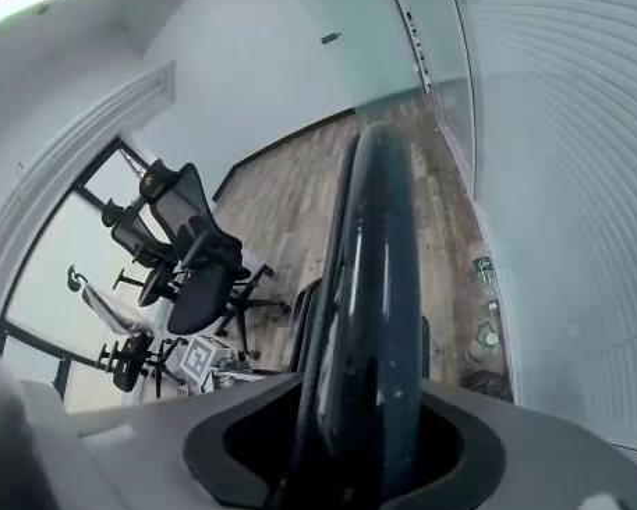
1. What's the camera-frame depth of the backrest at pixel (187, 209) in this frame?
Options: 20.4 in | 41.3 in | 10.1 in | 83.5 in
41.3 in
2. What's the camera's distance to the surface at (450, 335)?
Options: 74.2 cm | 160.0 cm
74.2 cm
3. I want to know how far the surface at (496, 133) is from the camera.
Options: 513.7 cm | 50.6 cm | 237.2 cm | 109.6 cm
50.6 cm
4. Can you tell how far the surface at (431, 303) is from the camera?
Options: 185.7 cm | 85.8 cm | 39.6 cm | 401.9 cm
85.8 cm
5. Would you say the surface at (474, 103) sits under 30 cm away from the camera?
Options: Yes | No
No
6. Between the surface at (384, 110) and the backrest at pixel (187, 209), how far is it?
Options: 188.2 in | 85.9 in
85.9 in
